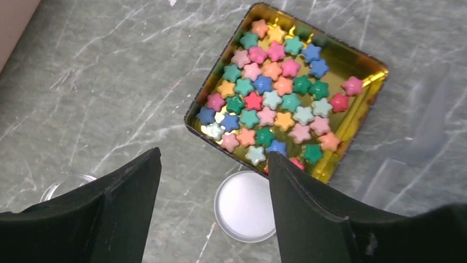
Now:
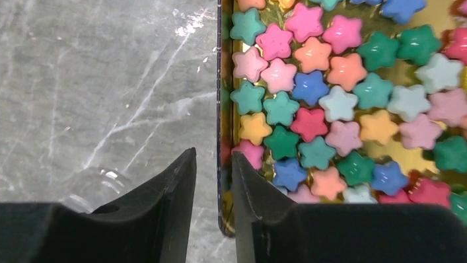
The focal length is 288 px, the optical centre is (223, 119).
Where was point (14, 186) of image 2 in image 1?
[37, 187]
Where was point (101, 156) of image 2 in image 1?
[105, 164]
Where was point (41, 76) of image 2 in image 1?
[76, 113]
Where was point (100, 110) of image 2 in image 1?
[110, 134]
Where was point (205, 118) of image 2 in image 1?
[175, 140]
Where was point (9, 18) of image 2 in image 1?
[64, 78]
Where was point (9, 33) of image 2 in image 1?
[61, 87]
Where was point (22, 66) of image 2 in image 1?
[65, 106]
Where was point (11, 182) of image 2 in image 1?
[35, 184]
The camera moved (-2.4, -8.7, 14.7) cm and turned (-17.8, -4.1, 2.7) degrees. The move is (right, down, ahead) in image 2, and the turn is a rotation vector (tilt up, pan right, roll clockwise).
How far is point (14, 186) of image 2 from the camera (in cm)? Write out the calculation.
In image 1: (37, 187)
Lens distortion: small
Without the rotation = (37, 187) rotated by (17.8, 4.1, -2.7) degrees = (71, 103)
Shift in y = 103 - 186 = -83 px
Pixels from centre = 103 - 119 = -16 px
Depth = (focal length * move down - pixels from centre * move ahead) / shift = (288 * (-8.7) - (-16) * 14.7) / (-83) = (-2505.6 - (-235.2)) / (-83) = -2270.4 / (-83) = 27.4 cm
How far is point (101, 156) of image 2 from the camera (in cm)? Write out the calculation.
In image 1: (105, 164)
Lens distortion: small
Without the rotation = (105, 164) rotated by (17.8, 4.1, -2.7) degrees = (129, 79)
Shift in y = 79 - 156 = -77 px
Pixels from centre = 79 - 119 = -40 px
Depth = (focal length * move down - pixels from centre * move ahead) / shift = (288 * (-8.7) - (-40) * 14.7) / (-77) = (-2505.6 - (-588)) / (-77) = -1917.6 / (-77) = 24.9 cm
